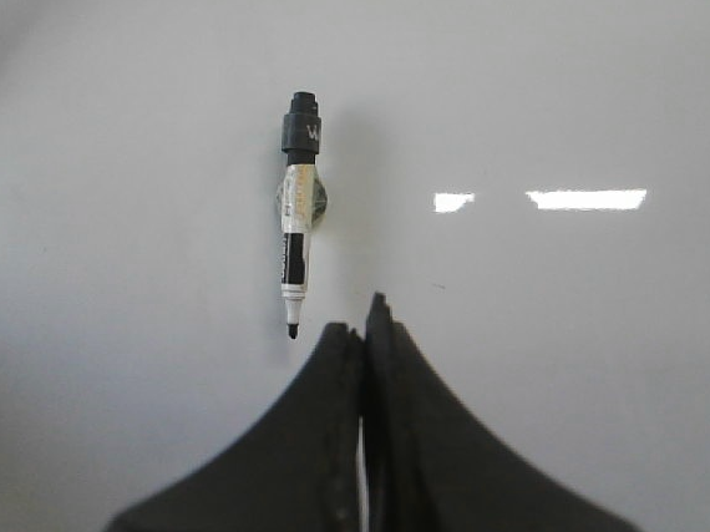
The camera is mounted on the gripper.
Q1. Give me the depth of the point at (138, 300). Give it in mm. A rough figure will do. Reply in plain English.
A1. The point at (138, 300) sits about 372 millimetres away.

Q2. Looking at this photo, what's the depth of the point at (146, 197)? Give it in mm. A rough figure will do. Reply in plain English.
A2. 372 millimetres from the camera.

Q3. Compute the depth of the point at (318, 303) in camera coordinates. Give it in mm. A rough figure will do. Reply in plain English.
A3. Roughly 364 millimetres.

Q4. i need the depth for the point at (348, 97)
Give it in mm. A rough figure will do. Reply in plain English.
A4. Roughly 365 millimetres from the viewpoint.

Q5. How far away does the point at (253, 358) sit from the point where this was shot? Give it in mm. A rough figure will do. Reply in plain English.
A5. Approximately 366 millimetres.

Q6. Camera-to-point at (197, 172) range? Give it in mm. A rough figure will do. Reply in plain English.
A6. Around 370 millimetres.

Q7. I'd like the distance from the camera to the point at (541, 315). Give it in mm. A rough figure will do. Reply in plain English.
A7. Maybe 354 millimetres.

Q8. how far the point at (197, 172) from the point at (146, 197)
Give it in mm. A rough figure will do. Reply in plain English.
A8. About 34 millimetres, straight-line.

